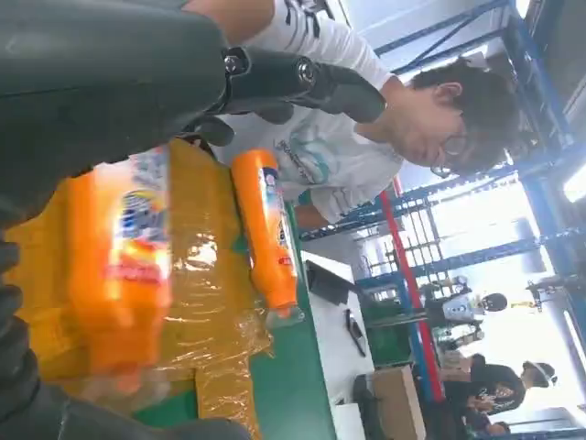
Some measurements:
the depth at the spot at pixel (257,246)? From the look of it, the spot at pixel (257,246) is 60.1 cm from the camera.
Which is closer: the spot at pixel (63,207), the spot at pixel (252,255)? Of the spot at pixel (63,207) and the spot at pixel (252,255), the one in front from the camera's view is the spot at pixel (63,207).
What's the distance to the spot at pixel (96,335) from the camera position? From where the picture was taken, the spot at pixel (96,335) is about 32.3 cm away.
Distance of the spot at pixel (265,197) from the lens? The range from the camera to the spot at pixel (265,197) is 61.6 cm.
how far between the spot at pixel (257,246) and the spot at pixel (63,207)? The distance from the spot at pixel (257,246) to the spot at pixel (63,207) is 30.0 cm.
